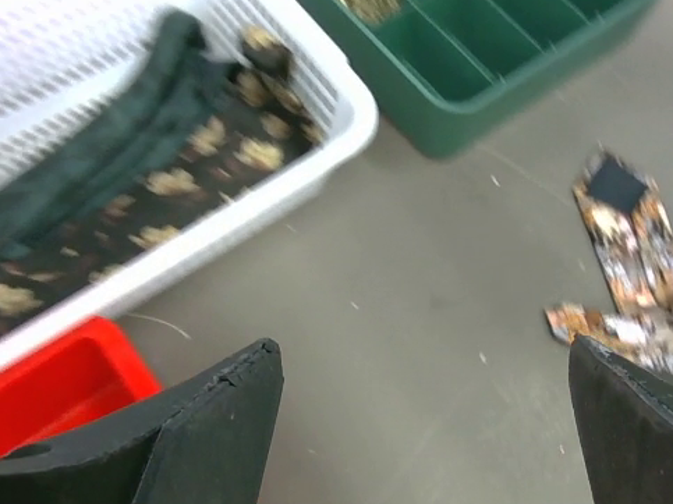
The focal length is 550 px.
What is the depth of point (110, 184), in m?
0.402
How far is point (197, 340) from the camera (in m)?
0.400
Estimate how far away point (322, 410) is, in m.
0.393
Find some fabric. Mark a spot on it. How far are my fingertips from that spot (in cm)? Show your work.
Where the fingertips would meet: at (423, 350), depth ≈ 14.9 cm
Fabric: at (262, 127), depth ≈ 43.1 cm
Forward = object depth - fingertip depth = 43.1 - 14.9 = 28.2 cm
Right of the fingertips ≈ -12.6 cm
Down from the fingertips ≈ -14.1 cm
Straight-line distance = √(forward² + right² + down²) = √(28.2² + (-12.6)² + (-14.1)²) = 34.0 cm
